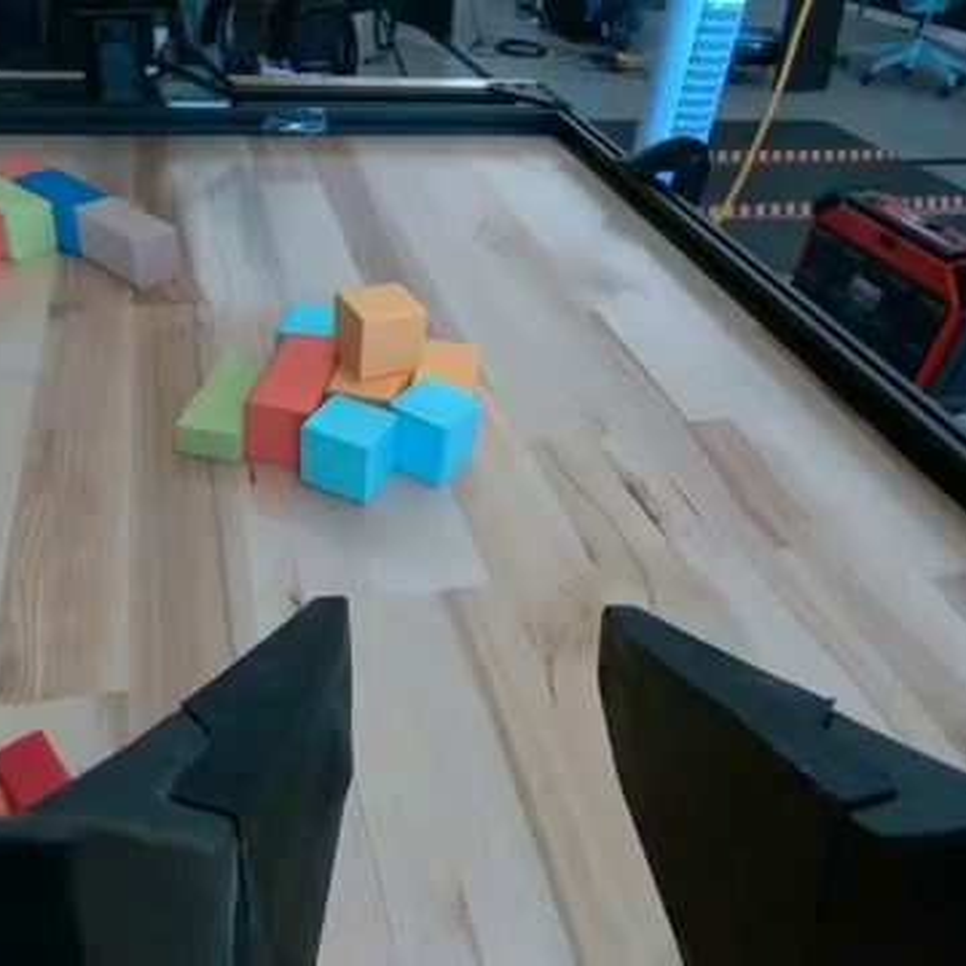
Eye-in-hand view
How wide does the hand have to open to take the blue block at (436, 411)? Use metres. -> 0.033 metres
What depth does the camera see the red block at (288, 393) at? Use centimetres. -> 36.2 centimetres
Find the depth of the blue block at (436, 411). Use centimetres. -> 35.9 centimetres
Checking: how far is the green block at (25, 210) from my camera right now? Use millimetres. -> 496 millimetres
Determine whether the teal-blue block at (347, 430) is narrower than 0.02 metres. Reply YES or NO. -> NO
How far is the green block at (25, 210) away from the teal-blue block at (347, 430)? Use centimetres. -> 28.0 centimetres
